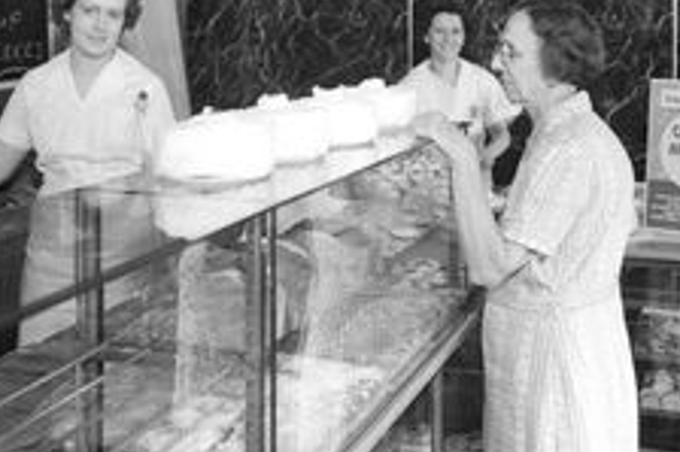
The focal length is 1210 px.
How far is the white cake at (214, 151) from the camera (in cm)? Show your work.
Edges: (157, 151), (273, 144)
Real span ≈ 22.1 cm
Apparent span = √((273 − 157)² + (151 − 144)²) = 116 px
Depth = focal length × real span / apparent span = 1210 × 22.1 / 116 = 230.5 cm
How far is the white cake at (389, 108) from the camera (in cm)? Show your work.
Edges: (354, 93), (415, 94)
Real span ≈ 16.3 cm
Apparent span = √((415 − 354)² + (94 − 93)²) = 61 px
Depth = focal length × real span / apparent span = 1210 × 16.3 / 61 = 323.3 cm
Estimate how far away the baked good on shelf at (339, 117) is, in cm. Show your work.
Edges: (309, 107), (373, 108)
Real span ≈ 15.3 cm
Apparent span = √((373 − 309)² + (108 − 107)²) = 64 px
Depth = focal length × real span / apparent span = 1210 × 15.3 / 64 = 289.3 cm
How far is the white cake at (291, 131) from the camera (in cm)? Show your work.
Edges: (254, 114), (326, 114)
Real span ≈ 15.4 cm
Apparent span = 326 − 254 = 72 px
Depth = focal length × real span / apparent span = 1210 × 15.4 / 72 = 258.8 cm
